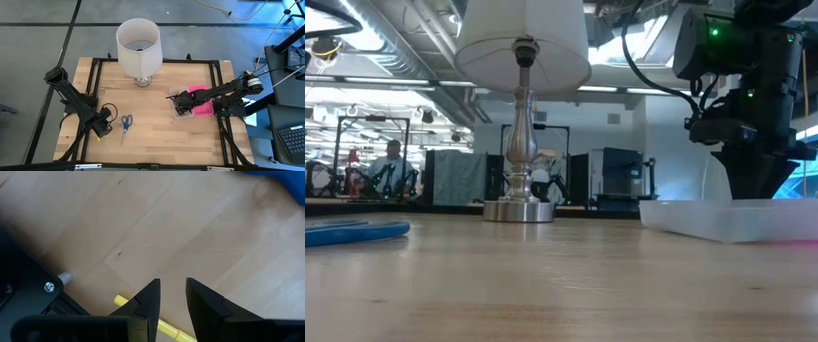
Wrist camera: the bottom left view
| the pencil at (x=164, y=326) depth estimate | 190 millimeters |
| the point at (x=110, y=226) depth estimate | 168 millimeters |
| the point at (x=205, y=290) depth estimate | 82 millimeters |
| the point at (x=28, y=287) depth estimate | 149 millimeters |
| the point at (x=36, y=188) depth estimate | 156 millimeters |
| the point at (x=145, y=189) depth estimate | 163 millimeters |
